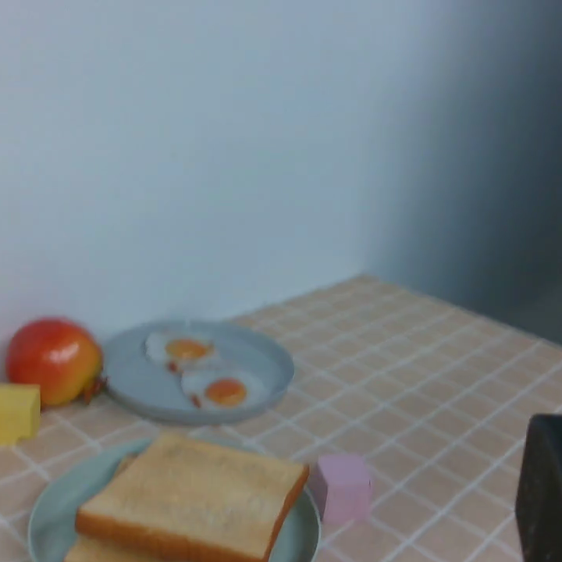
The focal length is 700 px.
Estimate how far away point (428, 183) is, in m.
1.090
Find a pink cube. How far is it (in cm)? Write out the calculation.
Location: (338, 477)
Edges: (333, 454), (347, 520)
Span in the image = sqrt((347 - 333)^2 + (520 - 454)^2) = 67 px
Physical span: about 4.7 cm
Distance from the camera = focal length * physical span / span in the image = 700 * 4.7 / 67 = 49.1 cm
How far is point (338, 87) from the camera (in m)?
0.837
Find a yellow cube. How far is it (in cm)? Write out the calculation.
Location: (12, 407)
Edges: (11, 384), (11, 444)
Span in the image = 444 - 384 = 60 px
Physical span: about 4.6 cm
Distance from the camera = focal length * physical span / span in the image = 700 * 4.6 / 60 = 53.7 cm
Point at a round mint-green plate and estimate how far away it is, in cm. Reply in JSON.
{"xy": [81, 482], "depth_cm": 50.0}
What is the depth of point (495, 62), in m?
1.122
